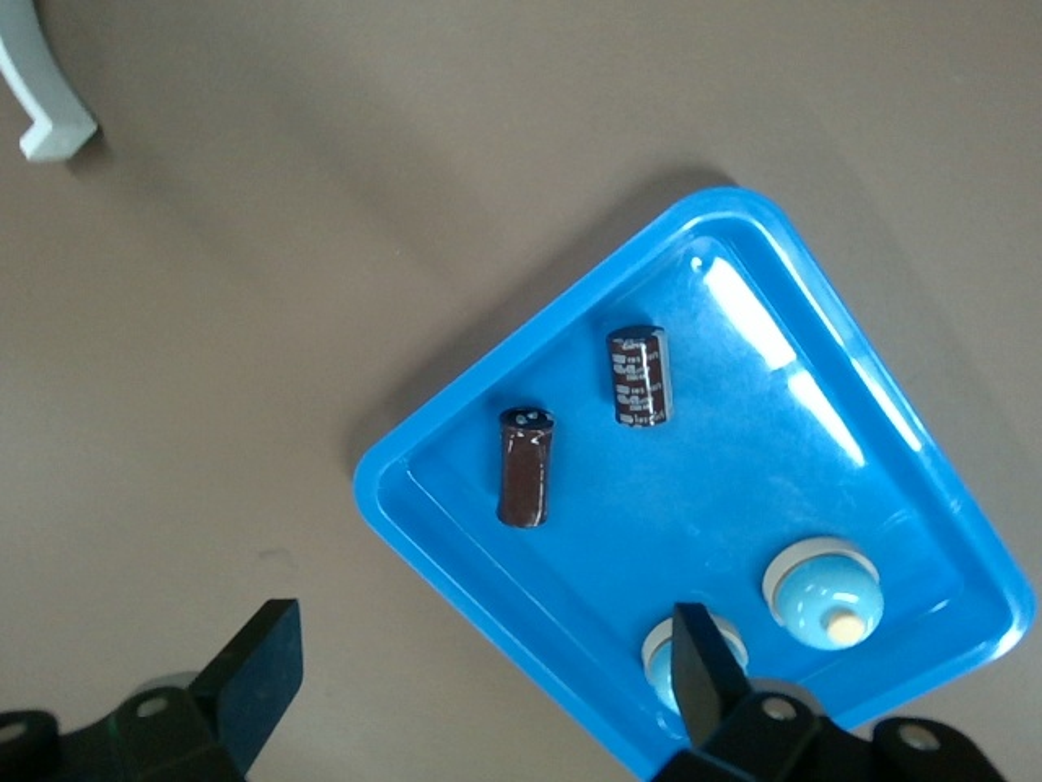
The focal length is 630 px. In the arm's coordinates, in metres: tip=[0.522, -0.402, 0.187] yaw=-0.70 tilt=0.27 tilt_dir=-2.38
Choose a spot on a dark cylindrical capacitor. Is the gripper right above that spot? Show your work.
Dark cylindrical capacitor: at (526, 427)
Spot straight below the gripper: (516, 389)
Offset right in the image ≈ 0.005 m
Offset up in the image ≈ -0.011 m
Image right, in the arm's axes = (cos(yaw), sin(yaw)) = (cos(-0.70), sin(-0.70)) = (0.765, -0.644)
Image up, in the arm's axes = (-sin(yaw), cos(yaw)) = (0.644, 0.765)
Move = offset right × image right + offset up × image up = 0.005 × (0.765, -0.644) + (-0.011) × (0.644, 0.765) = (-0.003, -0.012) m
New position = tip + move = (0.522, -0.402) + (-0.003, -0.012) = (0.519, -0.414) m
Length of the move = √((-0.003)² + (-0.012)²) = 0.012 m
Lined up (within 0.02 m)? 0.012 < 0.02, so yes
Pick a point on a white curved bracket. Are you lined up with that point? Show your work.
White curved bracket: at (62, 126)
Spot straight below the gripper: (516, 389)
Offset right in the image ≈ -0.201 m
Offset up in the image ≈ 0.135 m
Image right, in the arm's axes = (cos(yaw), sin(yaw)) = (cos(-0.70), sin(-0.70)) = (0.765, -0.644)
Image up, in the arm's axes = (-sin(yaw), cos(yaw)) = (0.644, 0.765)
Move = offset right × image right + offset up × image up = -0.201 × (0.765, -0.644) + 0.135 × (0.644, 0.765) = (-0.067, 0.233) m
New position = tip + move = (0.522, -0.402) + (-0.067, 0.233) = (0.455, -0.169) m
Length of the move = √((-0.067)² + 0.233²) = 0.242 m
Lined up (within 0.02 m)? 0.242 ≥ 0.02, so no
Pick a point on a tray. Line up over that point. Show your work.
Tray: at (790, 440)
Spot straight below the gripper: (516, 389)
Offset right in the image ≈ 0.150 m
Offset up in the image ≈ -0.031 m
Image right, in the arm's axes = (cos(yaw), sin(yaw)) = (cos(-0.70), sin(-0.70)) = (0.765, -0.644)
Image up, in the arm's axes = (-sin(yaw), cos(yaw)) = (0.644, 0.765)
Move = offset right × image right + offset up × image up = 0.150 × (0.765, -0.644) + (-0.031) × (0.644, 0.765) = (0.095, -0.120) m
New position = tip + move = (0.522, -0.402) + (0.095, -0.120) = (0.617, -0.522) m
Length of the move = √(0.095² + (-0.120)²) = 0.153 m
Lined up already (within 0.02 m)? 0.153 ≥ 0.02, so no
